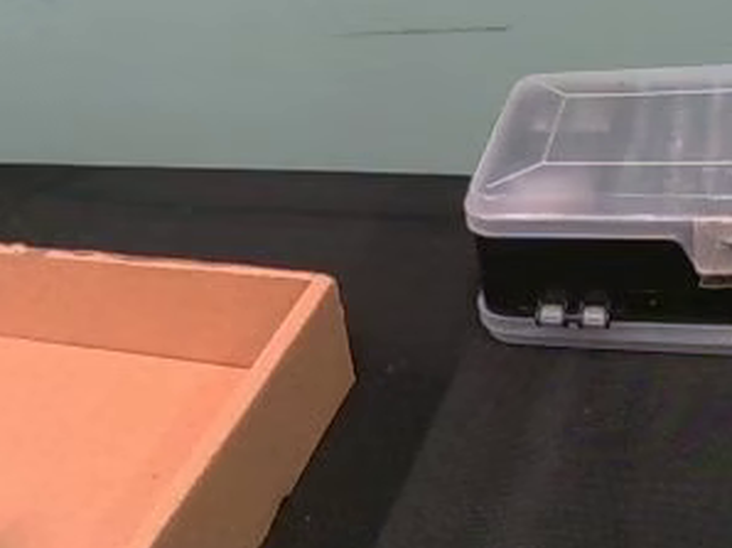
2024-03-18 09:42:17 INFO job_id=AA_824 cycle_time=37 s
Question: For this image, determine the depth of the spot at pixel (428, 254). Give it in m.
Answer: It's about 0.357 m away.

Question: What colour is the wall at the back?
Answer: Pale greyish green

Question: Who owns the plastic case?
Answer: I can't tell from the photo who owns the plastic case.

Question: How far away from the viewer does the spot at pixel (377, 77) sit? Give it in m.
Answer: Maybe 0.711 m.

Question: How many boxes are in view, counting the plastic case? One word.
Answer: Two

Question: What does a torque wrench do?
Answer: A torque wrench tightens a bolt or nut to a set amount of torque.

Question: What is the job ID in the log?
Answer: The job ID in the log is AA_824.

